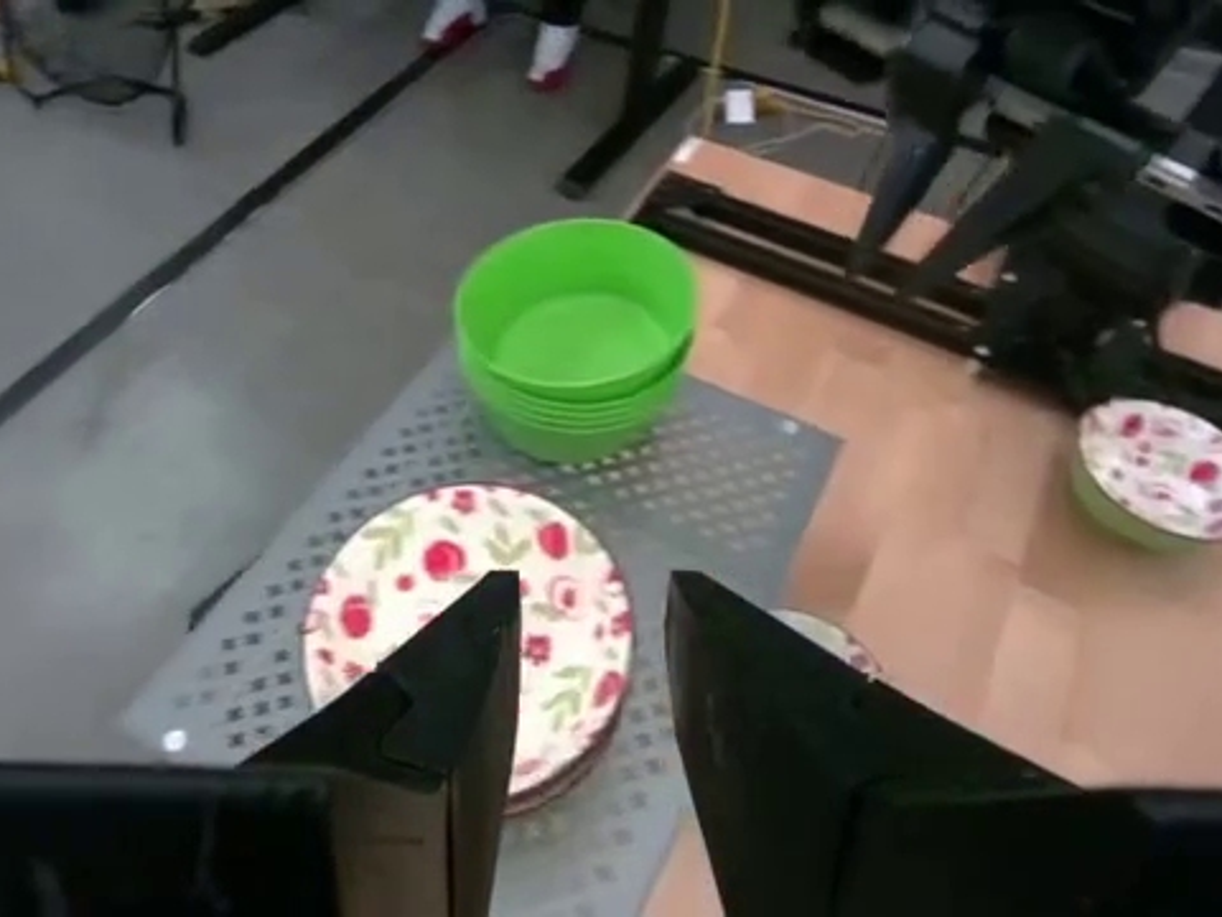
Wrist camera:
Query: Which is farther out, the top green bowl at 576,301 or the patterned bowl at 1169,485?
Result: The patterned bowl.
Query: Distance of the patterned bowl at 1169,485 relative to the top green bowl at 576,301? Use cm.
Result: 49.6 cm.
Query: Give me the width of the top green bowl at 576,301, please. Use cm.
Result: 12.4 cm.
